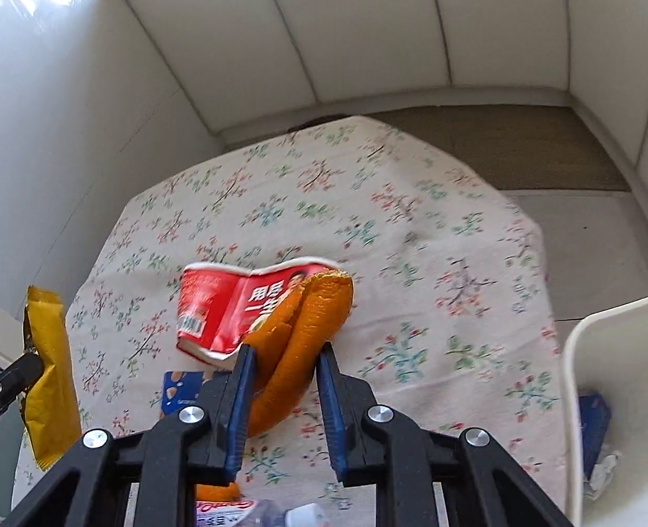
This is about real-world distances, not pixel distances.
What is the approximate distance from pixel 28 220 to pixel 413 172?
0.664 meters

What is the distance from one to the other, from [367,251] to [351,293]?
0.172 meters

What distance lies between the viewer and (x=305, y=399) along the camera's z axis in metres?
0.221

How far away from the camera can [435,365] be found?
0.207 meters

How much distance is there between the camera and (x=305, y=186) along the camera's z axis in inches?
14.09

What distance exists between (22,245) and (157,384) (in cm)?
45.0

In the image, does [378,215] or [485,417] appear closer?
[485,417]

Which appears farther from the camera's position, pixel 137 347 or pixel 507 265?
pixel 137 347

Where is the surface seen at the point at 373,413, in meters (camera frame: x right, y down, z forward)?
(0.014, 0.039, 0.077)

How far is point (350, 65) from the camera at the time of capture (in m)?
0.762

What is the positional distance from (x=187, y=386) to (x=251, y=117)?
0.919m

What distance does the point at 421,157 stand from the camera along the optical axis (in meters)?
0.405

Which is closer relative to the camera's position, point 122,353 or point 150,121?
point 122,353

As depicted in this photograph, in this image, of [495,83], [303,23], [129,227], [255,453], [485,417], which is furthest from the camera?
[495,83]

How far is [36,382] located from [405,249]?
0.303m

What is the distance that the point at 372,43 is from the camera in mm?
697

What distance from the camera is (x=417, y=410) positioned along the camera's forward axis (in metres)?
0.193

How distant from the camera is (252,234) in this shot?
13.15 inches

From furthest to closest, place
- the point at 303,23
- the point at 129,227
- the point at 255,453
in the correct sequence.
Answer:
the point at 303,23 → the point at 129,227 → the point at 255,453

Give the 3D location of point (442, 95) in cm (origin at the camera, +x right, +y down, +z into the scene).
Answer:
(36.0, -48.7, 80.3)

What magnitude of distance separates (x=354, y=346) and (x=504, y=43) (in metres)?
0.885

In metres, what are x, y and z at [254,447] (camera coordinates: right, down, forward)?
(-0.049, 0.137, 0.207)

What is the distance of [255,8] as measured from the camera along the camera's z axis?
2.056 feet
